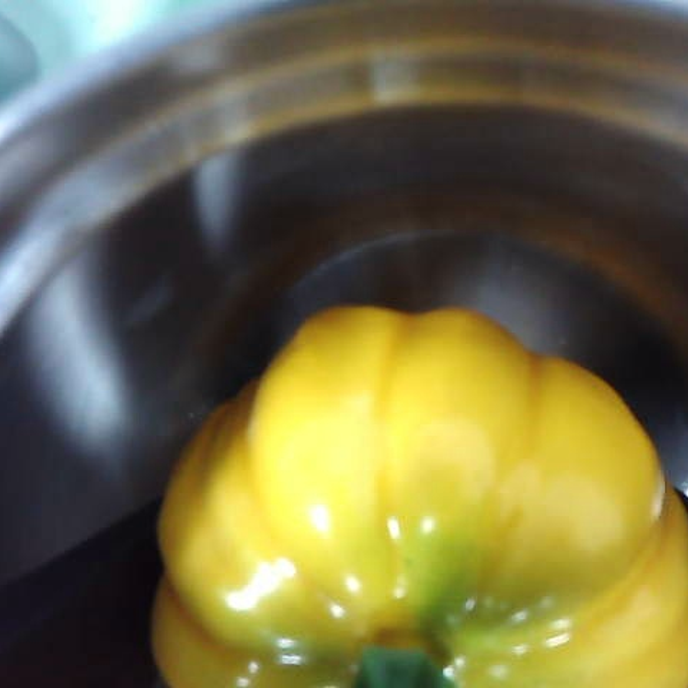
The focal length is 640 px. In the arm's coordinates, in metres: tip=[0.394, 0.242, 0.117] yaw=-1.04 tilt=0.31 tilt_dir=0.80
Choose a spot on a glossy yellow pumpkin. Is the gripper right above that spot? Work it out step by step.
Glossy yellow pumpkin: at (430, 502)
Where the gripper would land: (425, 497)
Gap right in the picture ≈ 0.004 m
Gap up in the picture ≈ 0.016 m
Picture right, in the arm's axes = (cos(yaw), sin(yaw)) = (cos(-1.04), sin(-1.04)) = (0.506, -0.862)
Picture up, in the arm's axes = (-sin(yaw), cos(yaw)) = (0.862, 0.506)
Move = gap right * picture right + gap up * picture up = 0.004 * (0.506, -0.862) + 0.016 * (0.862, 0.506) = (0.016, 0.005) m
Target = tip + move = (0.394, 0.242) + (0.016, 0.005) = (0.410, 0.247) m
Distance to move = sqrt(0.016^2 + 0.005^2) = 0.017 m
Lined up (within 0.02 m)? 0.017 < 0.02, so yes
